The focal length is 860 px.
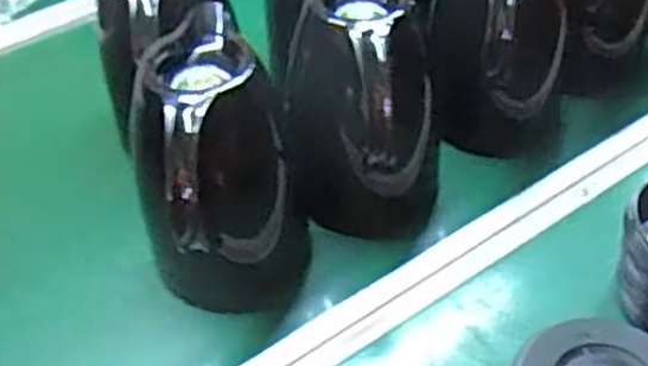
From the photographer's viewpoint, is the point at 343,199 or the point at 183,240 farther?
the point at 343,199

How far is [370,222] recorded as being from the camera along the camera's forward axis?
2.398 ft

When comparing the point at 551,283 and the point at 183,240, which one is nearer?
the point at 183,240

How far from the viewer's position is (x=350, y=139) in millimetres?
682

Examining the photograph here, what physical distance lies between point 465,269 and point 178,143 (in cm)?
27.1

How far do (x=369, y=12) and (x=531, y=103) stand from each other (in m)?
0.204

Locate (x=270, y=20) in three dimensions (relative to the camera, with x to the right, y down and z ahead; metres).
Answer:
(-0.051, -0.155, 0.827)

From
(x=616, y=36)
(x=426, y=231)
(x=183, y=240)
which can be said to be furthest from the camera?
(x=616, y=36)

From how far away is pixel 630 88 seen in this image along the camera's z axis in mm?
853

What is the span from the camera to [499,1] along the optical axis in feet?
2.176

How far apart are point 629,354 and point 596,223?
0.562ft

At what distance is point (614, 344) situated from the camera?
0.589 metres

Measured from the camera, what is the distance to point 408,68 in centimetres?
66.8

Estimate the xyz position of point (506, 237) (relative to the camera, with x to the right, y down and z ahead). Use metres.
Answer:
(0.153, 0.045, 0.717)

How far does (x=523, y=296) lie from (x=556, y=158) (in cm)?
16.5

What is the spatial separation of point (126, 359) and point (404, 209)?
0.256 metres

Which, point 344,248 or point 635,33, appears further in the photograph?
point 635,33

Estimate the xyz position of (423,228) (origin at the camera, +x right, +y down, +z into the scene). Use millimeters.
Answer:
(86, 39, 740)

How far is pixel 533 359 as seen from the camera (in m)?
0.585

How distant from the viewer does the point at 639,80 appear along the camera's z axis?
85.8 cm

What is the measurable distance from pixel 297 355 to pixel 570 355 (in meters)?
0.200

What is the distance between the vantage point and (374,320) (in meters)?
0.668

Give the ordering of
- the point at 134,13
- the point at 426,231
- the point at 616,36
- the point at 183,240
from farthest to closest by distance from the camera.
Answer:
the point at 616,36 > the point at 426,231 > the point at 134,13 > the point at 183,240
